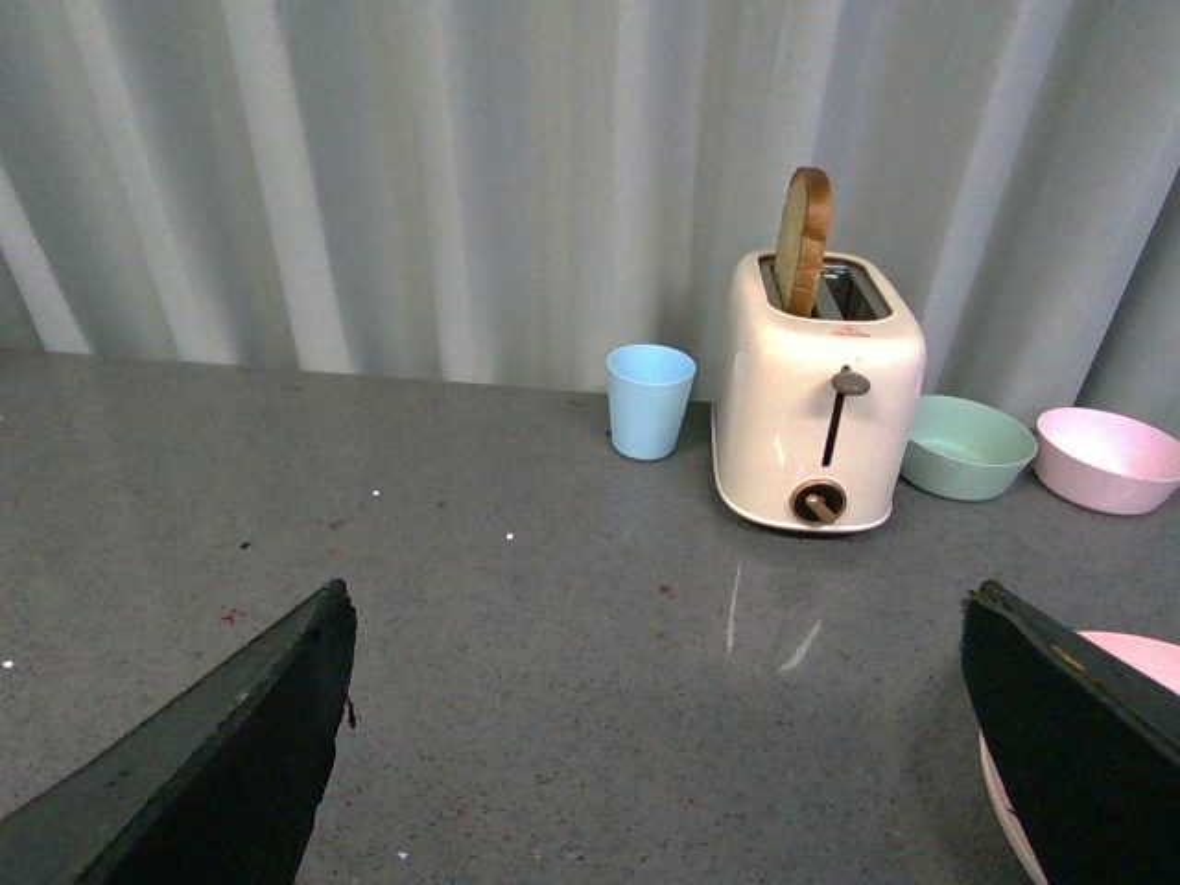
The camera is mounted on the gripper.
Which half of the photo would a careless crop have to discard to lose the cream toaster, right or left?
right
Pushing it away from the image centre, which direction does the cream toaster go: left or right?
right
